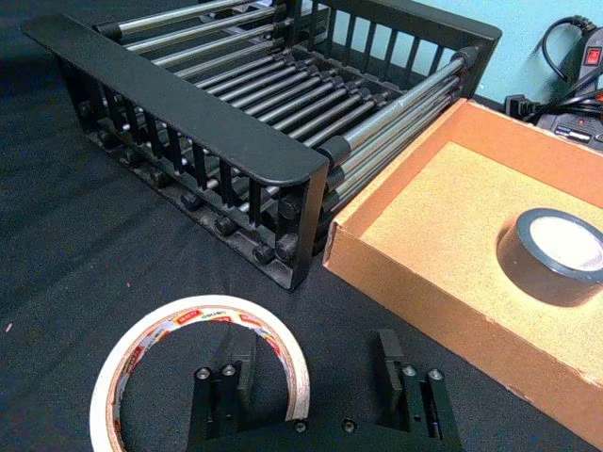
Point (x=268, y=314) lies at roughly 7.3 inches from the camera.
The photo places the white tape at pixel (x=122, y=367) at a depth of 6.5 inches.
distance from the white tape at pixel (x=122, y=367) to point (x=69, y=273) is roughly 2.9 inches
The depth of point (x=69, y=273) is 8.1 inches.
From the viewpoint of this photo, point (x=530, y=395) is 6.9 inches away.
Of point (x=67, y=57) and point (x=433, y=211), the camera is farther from point (x=433, y=211).
